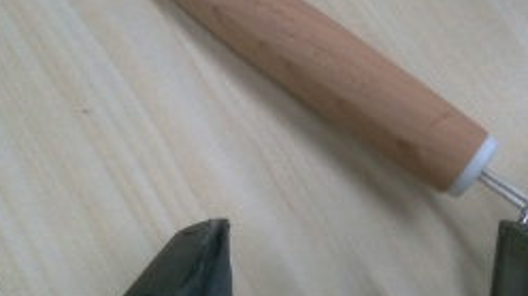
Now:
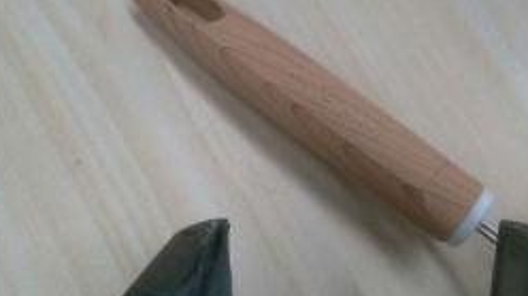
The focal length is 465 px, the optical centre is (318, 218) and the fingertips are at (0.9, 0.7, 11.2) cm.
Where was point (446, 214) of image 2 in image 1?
[442, 168]
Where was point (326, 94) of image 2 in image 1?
[319, 49]
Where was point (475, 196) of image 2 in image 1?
[476, 146]
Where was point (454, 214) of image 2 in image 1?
[451, 167]
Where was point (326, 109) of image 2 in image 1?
[318, 65]
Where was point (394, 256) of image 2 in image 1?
[396, 209]
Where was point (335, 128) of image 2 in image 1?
[327, 85]
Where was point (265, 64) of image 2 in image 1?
[256, 21]
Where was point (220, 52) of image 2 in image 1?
[213, 10]
